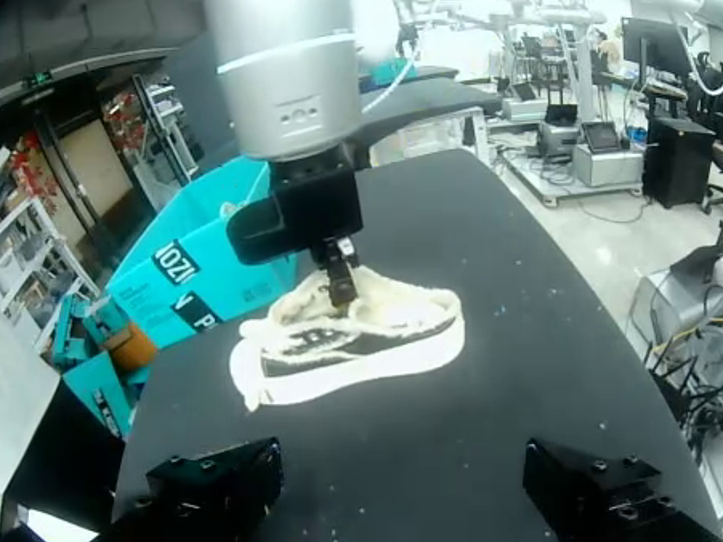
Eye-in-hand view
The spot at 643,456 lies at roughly 17.5 centimeters from the camera.
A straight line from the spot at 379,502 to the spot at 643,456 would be 23.6 centimeters long.
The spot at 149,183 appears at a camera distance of 339.9 centimeters.
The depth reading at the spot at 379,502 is 23.4 centimeters.
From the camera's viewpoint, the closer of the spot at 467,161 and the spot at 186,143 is the spot at 467,161.
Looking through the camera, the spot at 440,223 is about 52.9 centimeters away.
